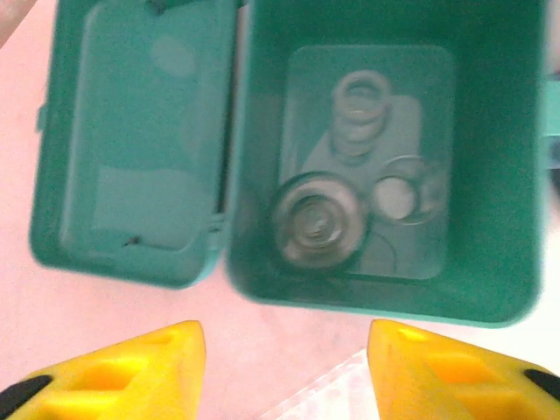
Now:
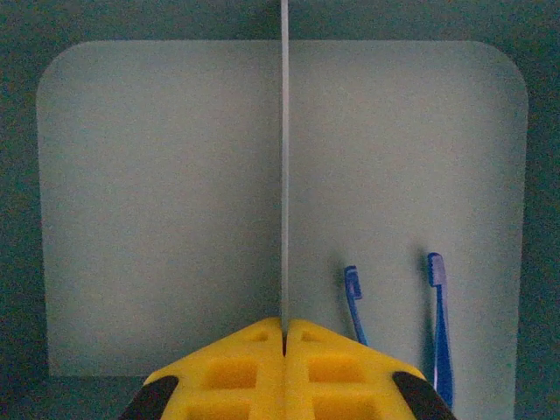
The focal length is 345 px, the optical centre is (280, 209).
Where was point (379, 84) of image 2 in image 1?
out of view
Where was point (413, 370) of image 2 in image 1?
on the gripper
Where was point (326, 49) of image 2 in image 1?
out of view
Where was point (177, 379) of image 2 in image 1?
on the gripper
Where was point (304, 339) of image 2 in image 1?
on the gripper
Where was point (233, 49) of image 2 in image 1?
out of view
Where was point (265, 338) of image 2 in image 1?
on the gripper
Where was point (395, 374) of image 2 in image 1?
on the gripper
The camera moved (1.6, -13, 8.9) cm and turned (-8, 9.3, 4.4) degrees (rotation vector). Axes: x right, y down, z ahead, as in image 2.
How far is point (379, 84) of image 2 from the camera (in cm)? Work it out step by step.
Match in image 1: out of view, so can't triangulate
Depth ~ 11.9 cm
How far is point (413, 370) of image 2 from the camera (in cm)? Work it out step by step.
Match in image 1: it moves with the camera, so can't triangulate
Depth ~ 6.5 cm
